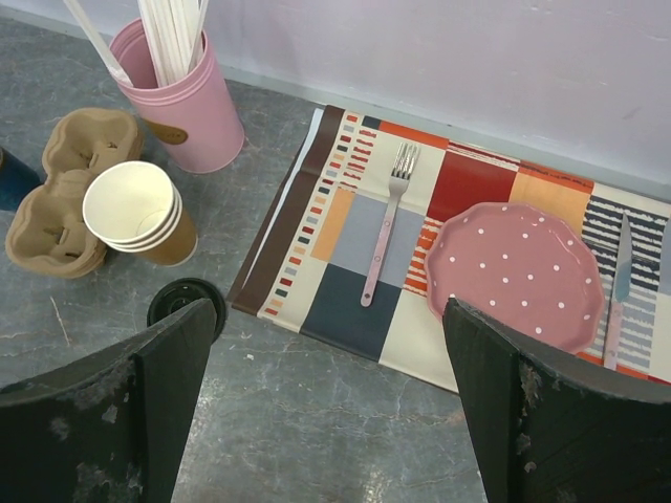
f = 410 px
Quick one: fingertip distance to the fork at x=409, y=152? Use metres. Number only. 0.425
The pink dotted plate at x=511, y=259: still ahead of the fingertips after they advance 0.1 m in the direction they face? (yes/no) Yes
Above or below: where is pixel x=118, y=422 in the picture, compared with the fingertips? Below
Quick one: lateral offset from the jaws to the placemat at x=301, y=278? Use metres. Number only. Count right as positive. -0.035
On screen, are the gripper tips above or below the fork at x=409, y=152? Below
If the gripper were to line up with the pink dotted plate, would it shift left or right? right
